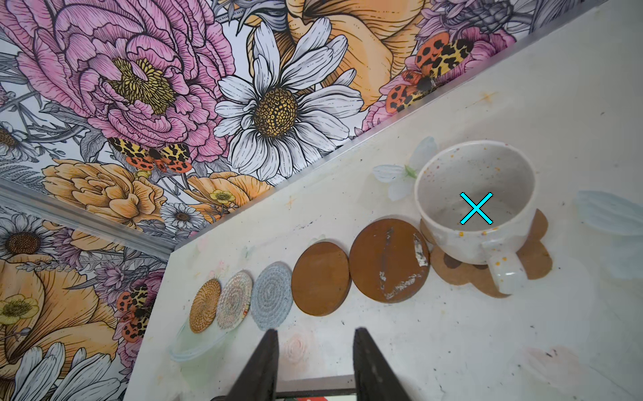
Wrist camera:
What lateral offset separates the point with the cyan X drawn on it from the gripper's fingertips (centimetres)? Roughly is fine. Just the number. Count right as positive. 19
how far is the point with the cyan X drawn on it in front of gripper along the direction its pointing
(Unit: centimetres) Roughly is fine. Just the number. 17
